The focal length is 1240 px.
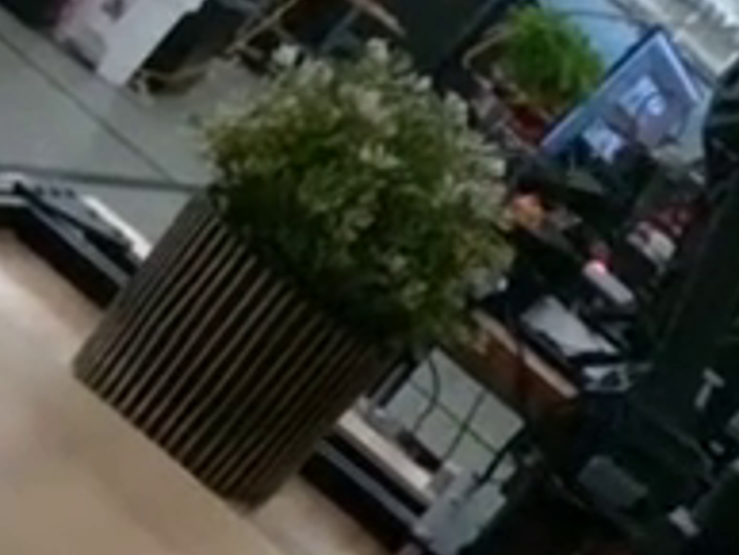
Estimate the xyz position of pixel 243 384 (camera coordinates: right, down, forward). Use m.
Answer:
(-0.061, 0.055, 0.653)

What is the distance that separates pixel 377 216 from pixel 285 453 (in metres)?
0.143

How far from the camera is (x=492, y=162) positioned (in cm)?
68.0

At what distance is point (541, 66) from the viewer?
112.06 inches

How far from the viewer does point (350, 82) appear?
0.650 m

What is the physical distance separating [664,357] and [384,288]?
20.6 cm

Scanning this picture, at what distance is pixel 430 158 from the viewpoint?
63.8 cm

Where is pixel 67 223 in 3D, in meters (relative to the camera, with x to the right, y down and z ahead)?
(-0.181, -0.030, 0.836)

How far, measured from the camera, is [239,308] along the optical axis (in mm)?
646

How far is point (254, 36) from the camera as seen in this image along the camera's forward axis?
13.917 ft

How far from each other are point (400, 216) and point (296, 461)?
0.155 m

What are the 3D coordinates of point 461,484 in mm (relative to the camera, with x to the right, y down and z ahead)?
(60, 133, 797)

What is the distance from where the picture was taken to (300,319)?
643mm

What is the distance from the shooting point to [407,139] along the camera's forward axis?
0.636 metres

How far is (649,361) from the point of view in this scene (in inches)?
29.40
